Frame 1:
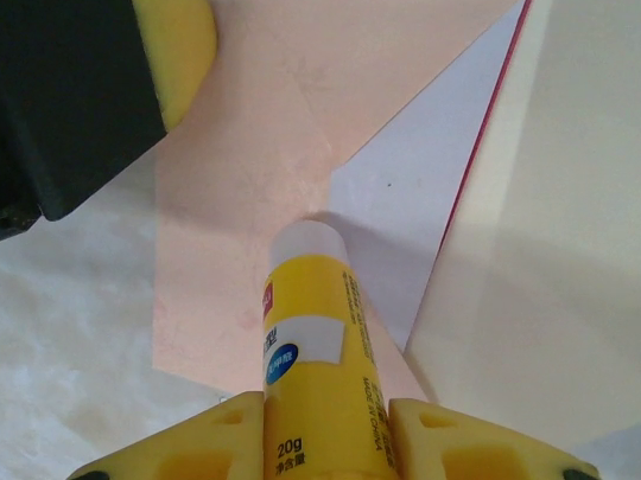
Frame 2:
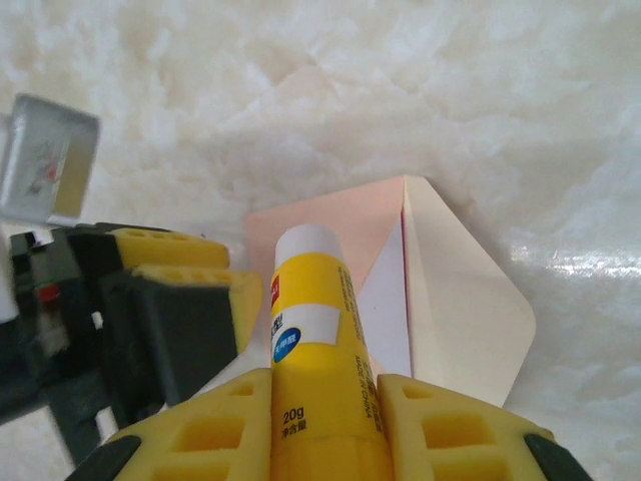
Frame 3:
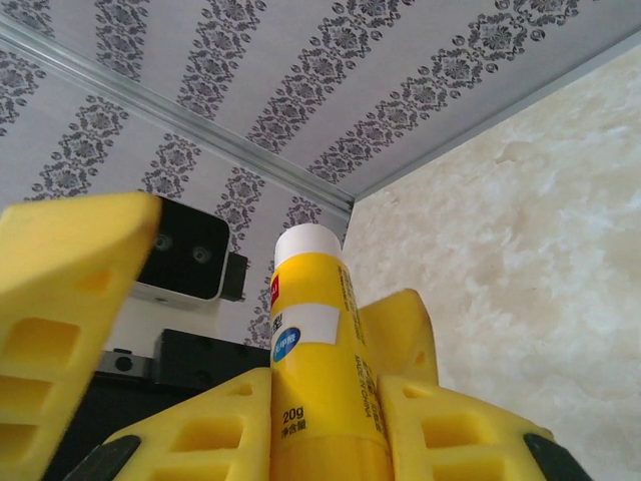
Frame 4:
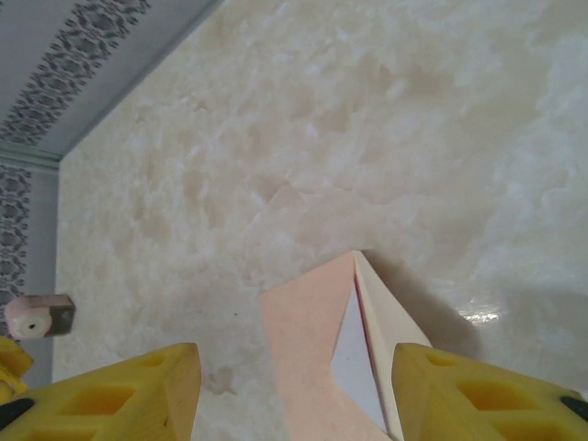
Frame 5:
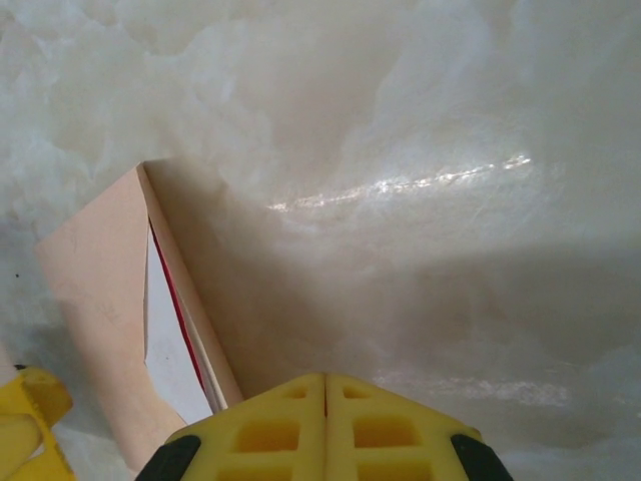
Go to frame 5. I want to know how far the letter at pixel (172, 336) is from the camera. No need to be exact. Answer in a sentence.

It's 16 cm away.

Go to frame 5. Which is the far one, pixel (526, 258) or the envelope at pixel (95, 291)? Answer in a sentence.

The envelope at pixel (95, 291) lies farther out.

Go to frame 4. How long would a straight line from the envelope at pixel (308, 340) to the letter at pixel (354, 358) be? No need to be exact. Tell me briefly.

Estimated: 4 cm.

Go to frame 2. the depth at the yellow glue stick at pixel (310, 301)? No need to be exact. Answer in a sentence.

It's about 10 cm away.

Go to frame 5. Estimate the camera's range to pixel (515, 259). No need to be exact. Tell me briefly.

Looks like 9 cm.

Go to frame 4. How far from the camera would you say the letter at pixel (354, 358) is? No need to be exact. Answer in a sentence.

I'd say 26 cm.

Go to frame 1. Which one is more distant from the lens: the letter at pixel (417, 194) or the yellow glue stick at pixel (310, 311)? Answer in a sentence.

The letter is further away.

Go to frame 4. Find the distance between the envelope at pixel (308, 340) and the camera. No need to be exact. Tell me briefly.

29 cm from the camera.

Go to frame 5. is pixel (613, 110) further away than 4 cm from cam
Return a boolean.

True

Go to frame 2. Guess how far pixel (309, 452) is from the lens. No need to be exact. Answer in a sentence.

It's about 7 cm away.

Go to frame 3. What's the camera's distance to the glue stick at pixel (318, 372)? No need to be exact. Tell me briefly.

Approximately 8 cm.

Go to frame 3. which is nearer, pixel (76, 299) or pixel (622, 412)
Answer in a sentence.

That's pixel (76, 299).

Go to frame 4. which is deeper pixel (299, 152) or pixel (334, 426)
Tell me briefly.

Looks like pixel (299, 152).

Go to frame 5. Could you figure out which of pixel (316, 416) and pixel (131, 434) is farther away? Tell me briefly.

pixel (131, 434)

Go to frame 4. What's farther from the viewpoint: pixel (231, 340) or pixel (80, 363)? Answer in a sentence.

Pixel (80, 363) is further.

